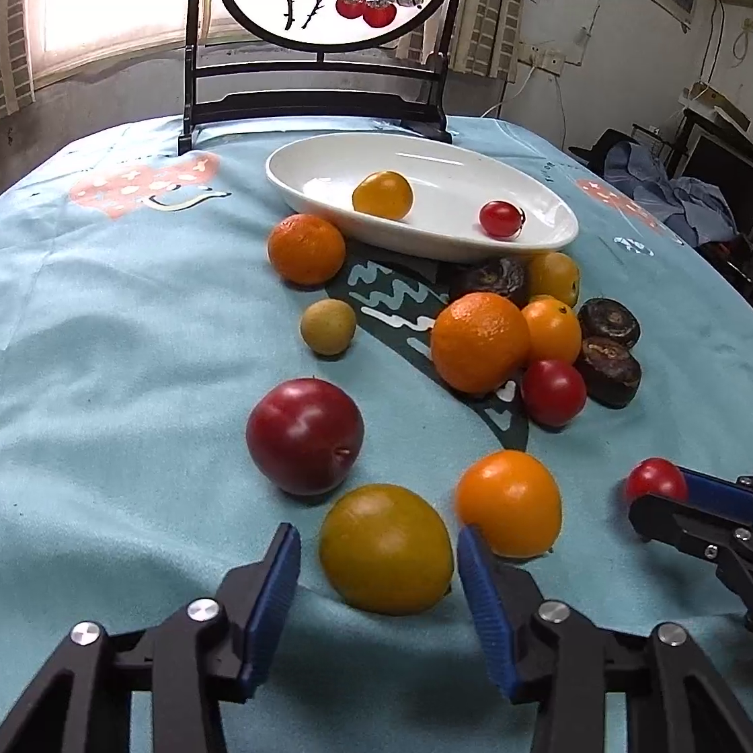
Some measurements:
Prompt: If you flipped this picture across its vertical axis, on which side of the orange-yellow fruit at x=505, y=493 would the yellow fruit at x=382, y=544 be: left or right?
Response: Right.

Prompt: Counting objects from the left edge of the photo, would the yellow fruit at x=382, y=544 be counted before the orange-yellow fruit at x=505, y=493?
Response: Yes.

